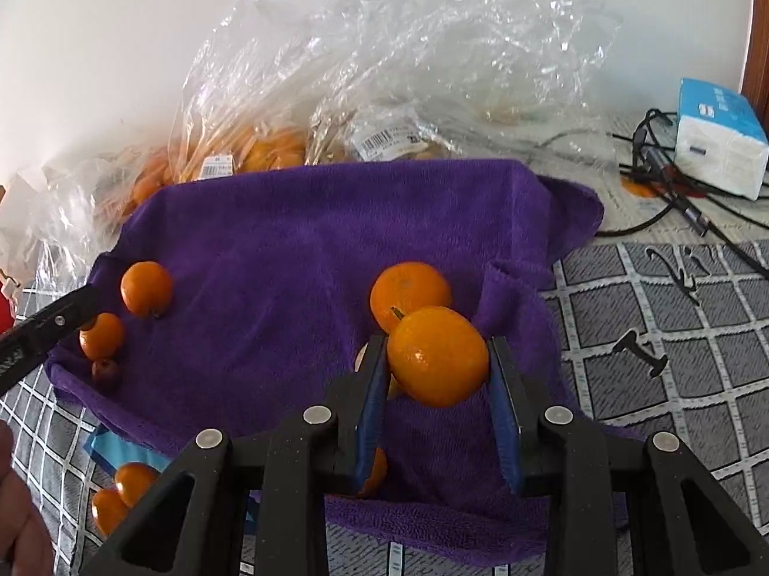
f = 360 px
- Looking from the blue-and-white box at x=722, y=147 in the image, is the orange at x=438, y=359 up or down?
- Down
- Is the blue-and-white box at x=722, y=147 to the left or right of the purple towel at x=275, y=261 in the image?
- Right
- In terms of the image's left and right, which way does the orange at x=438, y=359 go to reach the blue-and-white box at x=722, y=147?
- Right
